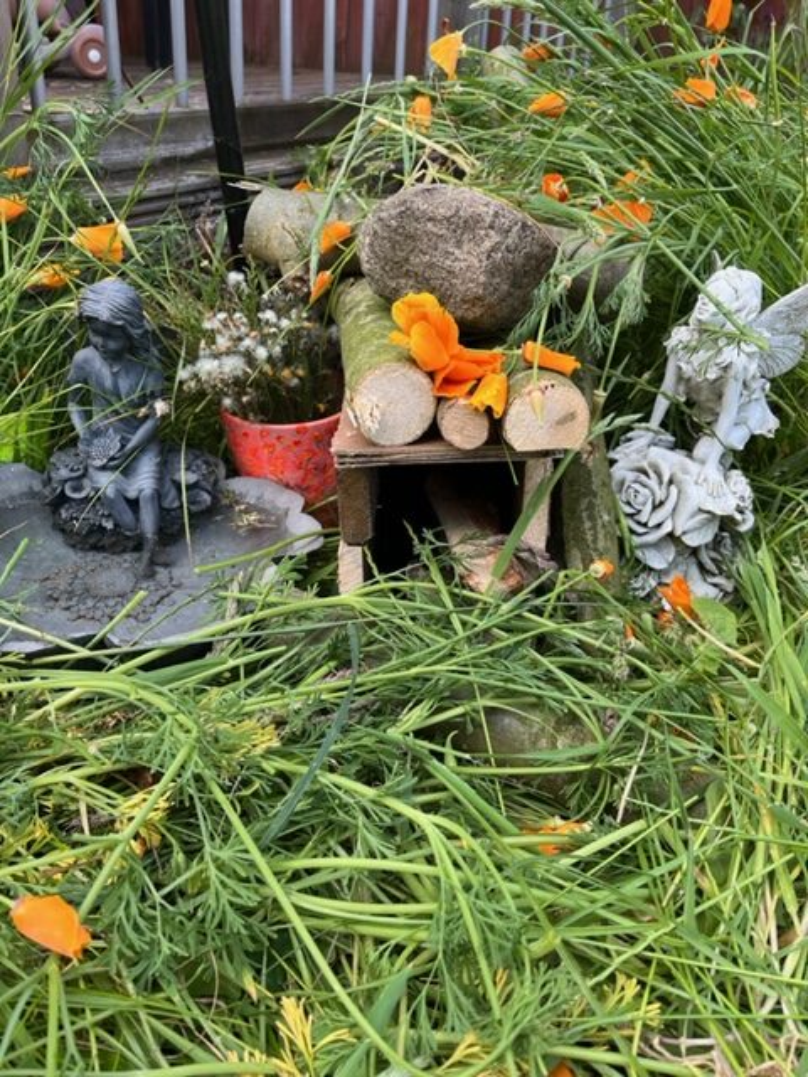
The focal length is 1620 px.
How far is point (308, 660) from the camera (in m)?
0.926
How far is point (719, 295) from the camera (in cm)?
98.1
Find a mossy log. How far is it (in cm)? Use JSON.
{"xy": [590, 509], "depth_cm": 101.5}
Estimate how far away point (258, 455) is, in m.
1.096
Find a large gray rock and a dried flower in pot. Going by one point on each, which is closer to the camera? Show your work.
Large gray rock: pixel (457, 253), depth ≈ 94.4 cm
Dried flower in pot: pixel (273, 382), depth ≈ 111.5 cm
Depths: 94.4 < 111.5
Closer to the camera: large gray rock
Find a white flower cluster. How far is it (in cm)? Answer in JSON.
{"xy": [260, 349], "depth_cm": 107.8}
